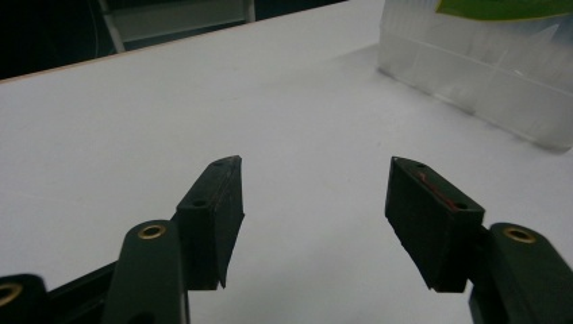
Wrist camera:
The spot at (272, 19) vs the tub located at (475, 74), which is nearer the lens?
The tub located at (475, 74).
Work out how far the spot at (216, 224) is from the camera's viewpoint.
Approx. 7.3 cm.
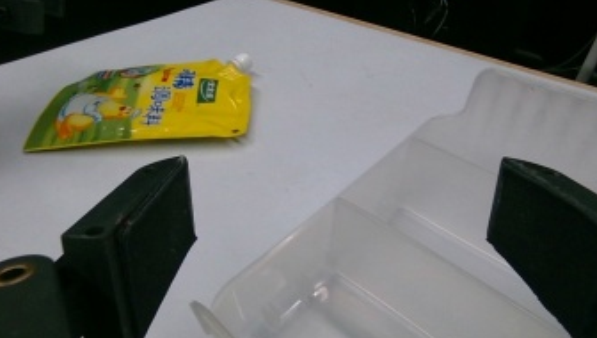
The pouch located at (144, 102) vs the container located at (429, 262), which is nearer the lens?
The container.
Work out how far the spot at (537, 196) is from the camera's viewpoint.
Approx. 8.1 cm.
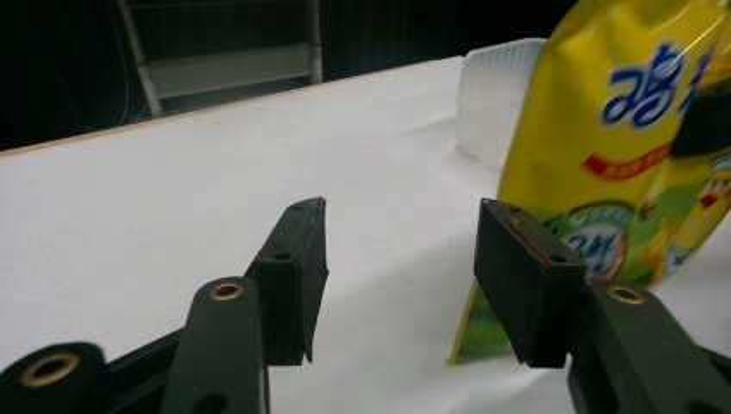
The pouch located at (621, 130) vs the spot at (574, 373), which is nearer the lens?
The spot at (574, 373).
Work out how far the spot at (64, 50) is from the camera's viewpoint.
Approx. 134.7 cm.
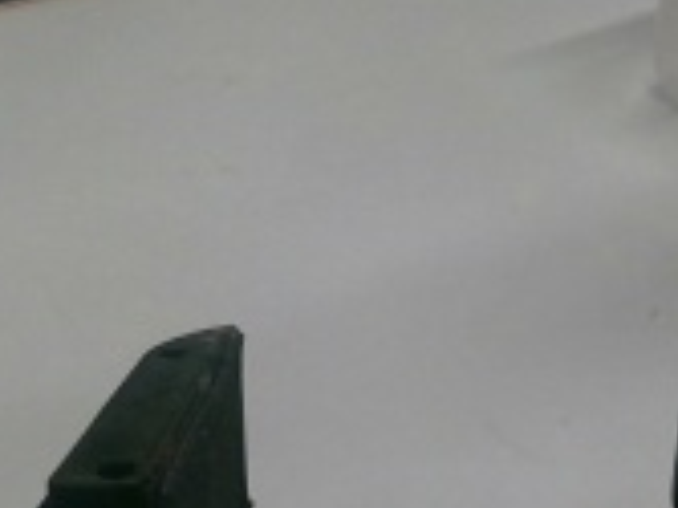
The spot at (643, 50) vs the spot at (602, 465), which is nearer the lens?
The spot at (602, 465).
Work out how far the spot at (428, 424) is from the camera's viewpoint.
Approx. 22.3 cm.
